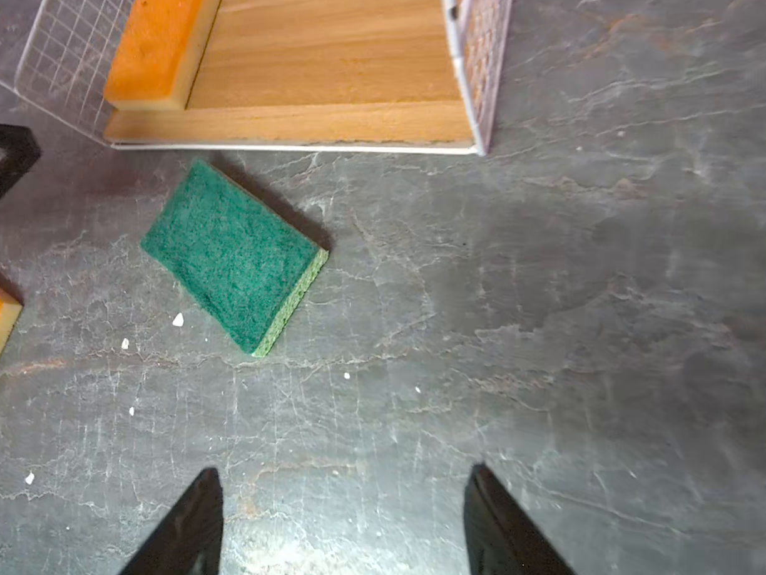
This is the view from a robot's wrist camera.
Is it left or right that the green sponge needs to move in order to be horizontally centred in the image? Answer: right
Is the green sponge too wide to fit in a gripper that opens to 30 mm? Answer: yes
